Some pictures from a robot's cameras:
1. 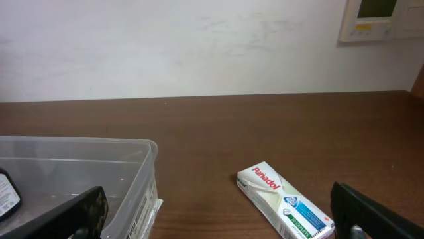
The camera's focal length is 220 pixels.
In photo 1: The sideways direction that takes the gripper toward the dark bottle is left.
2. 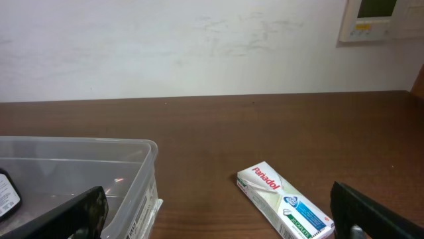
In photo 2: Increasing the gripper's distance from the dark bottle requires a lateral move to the right.
